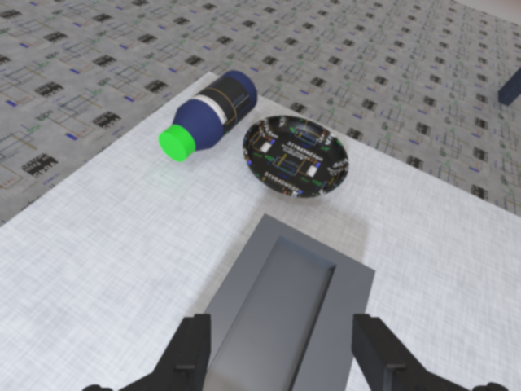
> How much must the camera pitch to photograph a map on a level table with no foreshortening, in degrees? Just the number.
38
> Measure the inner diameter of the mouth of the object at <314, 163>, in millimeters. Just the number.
100
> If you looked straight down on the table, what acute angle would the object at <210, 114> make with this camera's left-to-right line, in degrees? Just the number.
61
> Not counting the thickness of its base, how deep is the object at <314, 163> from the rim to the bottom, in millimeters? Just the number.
14
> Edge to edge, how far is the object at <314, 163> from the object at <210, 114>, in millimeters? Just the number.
13
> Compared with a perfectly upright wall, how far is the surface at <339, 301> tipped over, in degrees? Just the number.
90
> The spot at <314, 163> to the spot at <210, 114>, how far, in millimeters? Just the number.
115
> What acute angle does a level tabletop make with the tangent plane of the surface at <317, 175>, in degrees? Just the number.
0
